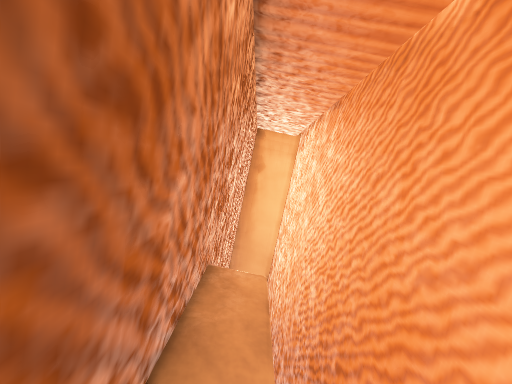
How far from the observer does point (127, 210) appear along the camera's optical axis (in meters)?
0.15

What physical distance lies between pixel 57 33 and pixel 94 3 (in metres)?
0.03

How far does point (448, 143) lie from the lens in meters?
0.35

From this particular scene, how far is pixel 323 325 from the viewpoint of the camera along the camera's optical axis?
0.67 m

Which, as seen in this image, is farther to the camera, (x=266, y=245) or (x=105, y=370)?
(x=266, y=245)

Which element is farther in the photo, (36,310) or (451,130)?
(451,130)

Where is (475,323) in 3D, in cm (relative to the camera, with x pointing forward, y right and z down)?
(26.2, 26.8, 16.0)

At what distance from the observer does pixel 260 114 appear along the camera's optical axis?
1.34 metres

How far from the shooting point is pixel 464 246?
29.4cm

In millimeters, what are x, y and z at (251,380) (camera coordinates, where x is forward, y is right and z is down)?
(297, -6, 261)

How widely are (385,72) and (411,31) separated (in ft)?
0.62

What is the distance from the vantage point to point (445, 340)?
0.961 feet

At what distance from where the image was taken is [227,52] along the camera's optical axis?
0.32 metres

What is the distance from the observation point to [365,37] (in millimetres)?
477

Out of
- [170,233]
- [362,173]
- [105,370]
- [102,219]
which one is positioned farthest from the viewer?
[362,173]

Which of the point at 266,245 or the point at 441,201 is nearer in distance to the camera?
the point at 441,201

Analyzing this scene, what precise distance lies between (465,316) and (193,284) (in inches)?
16.99

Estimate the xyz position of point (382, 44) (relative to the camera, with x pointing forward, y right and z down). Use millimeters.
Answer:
(488, 288, -336)

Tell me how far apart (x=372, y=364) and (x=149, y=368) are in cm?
41.0

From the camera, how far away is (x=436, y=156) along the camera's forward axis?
1.223ft

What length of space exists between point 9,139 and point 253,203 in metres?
1.86

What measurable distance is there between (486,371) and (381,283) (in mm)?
203

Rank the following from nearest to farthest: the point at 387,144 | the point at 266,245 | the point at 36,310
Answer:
1. the point at 36,310
2. the point at 387,144
3. the point at 266,245
